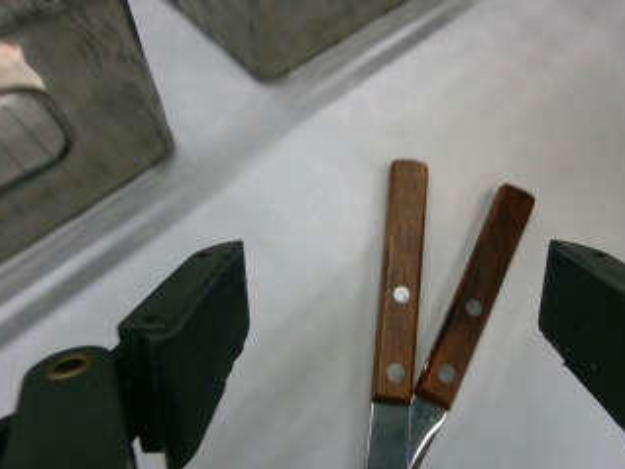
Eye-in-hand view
> How wide does the hand have to open to take the knife handle @ (470, 309)?
1.4 centimetres
> What distance is the knife handle @ (470, 309) from the camera at?
1. 25.0 centimetres 2. 6.1 centimetres 3. 9.7 centimetres 4. 15.6 centimetres
4
